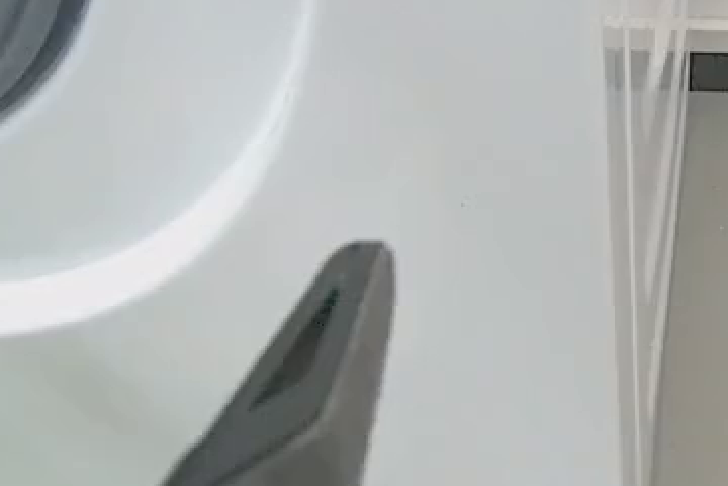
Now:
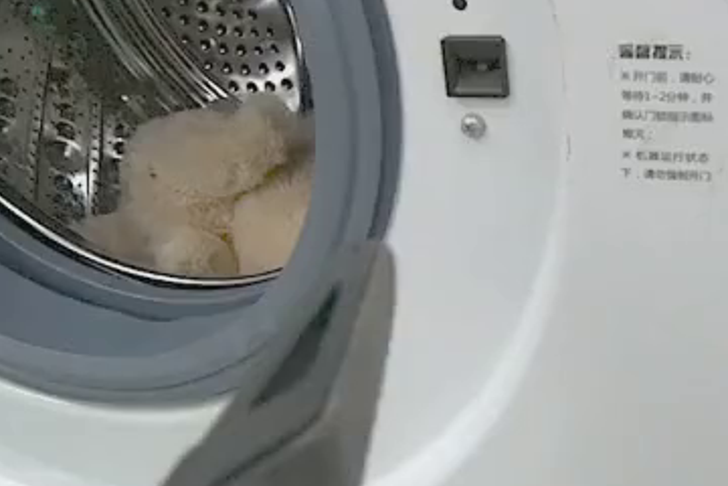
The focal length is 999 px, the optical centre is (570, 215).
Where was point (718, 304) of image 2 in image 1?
out of view
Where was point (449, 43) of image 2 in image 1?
out of view
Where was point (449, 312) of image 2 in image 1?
[206, 10]
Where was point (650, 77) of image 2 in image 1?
out of view
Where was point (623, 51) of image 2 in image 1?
out of view
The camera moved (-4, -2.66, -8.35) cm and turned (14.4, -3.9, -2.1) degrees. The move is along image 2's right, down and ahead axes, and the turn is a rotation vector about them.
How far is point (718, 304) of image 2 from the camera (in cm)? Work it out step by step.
In image 1: out of view, so can't triangulate
Depth by eye ≈ 34.2 cm
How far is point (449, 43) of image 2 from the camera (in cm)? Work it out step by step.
In image 1: out of view, so can't triangulate
Depth by eye ≈ 34.0 cm
